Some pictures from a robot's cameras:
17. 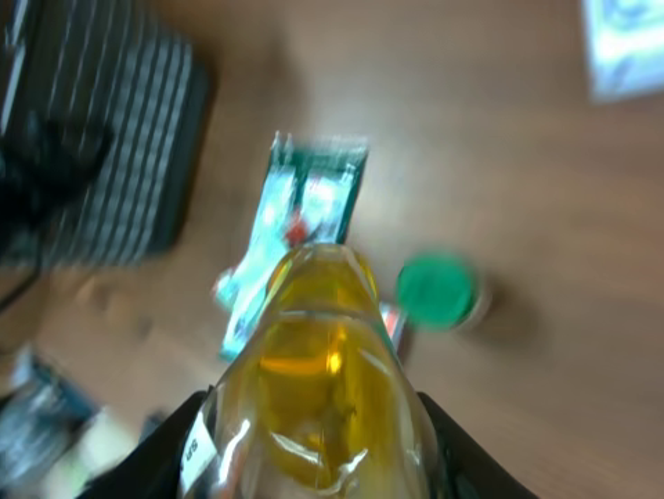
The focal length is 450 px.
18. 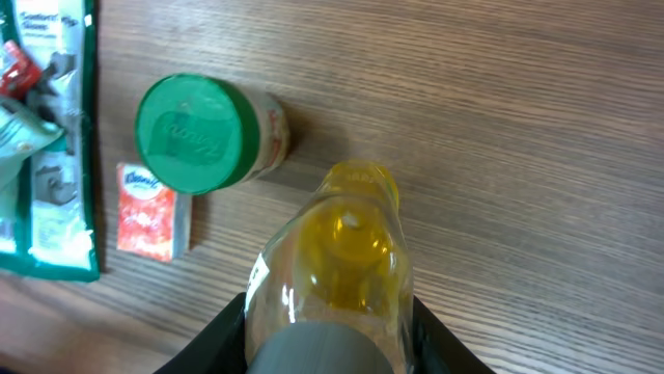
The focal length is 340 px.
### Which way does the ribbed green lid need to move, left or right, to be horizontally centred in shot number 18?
Right

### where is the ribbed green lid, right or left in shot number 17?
Right

